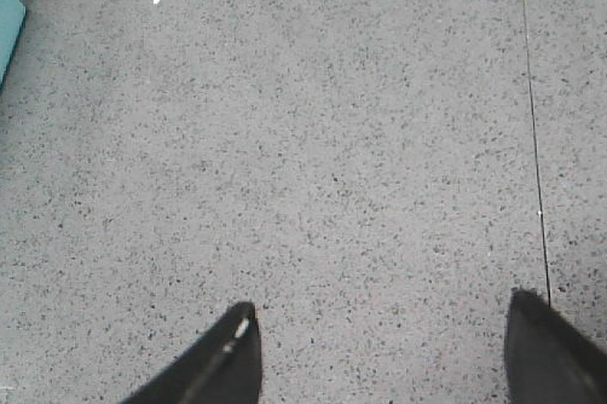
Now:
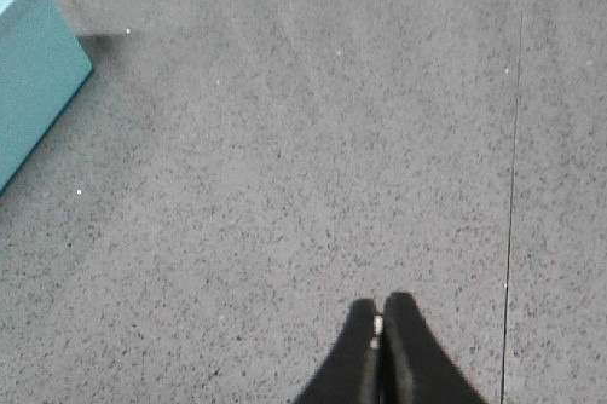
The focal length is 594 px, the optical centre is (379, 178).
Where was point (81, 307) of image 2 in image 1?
[92, 295]
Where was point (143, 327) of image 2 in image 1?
[161, 308]
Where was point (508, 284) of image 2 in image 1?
[542, 210]
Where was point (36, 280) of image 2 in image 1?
[36, 270]
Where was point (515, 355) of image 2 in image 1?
[561, 290]
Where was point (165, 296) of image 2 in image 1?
[176, 272]
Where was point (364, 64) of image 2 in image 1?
out of view
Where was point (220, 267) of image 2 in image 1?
[227, 232]
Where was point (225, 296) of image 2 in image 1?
[239, 264]
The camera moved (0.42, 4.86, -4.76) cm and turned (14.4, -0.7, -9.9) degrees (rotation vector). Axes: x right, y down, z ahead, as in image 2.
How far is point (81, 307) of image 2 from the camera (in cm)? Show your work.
Same point in image 1: (92, 295)
Lens distortion: small
With the camera's turn undone = (92, 295) rotated by (-14.4, 0.7, 9.9) degrees = (50, 403)
Parallax in y = 403 - 307 = 96 px
Pixels from centre = 403 - 178 = 225 px
Depth = (focal length * move down - pixels from centre * move ahead) / parallax = (594 * 4.86 - 225 * (-4.76)) / 96 = (2886.84 - (-1071)) / 96 = 3957.84 / 96 = 41.2 cm
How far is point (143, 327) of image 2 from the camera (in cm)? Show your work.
Same point in image 1: (161, 308)
Lens distortion: small
With the camera's turn undone = (161, 308) rotated by (-14.4, 0.7, 9.9) degrees = (117, 431)
Parallax in y = 431 - 327 = 104 px
Pixels from centre = 431 - 178 = 253 px
Depth = (focal length * move down - pixels from centre * move ahead) / parallax = (594 * 4.86 - 253 * (-4.76)) / 104 = (2886.84 - (-1204.28)) / 104 = 4091.12 / 104 = 39.3 cm
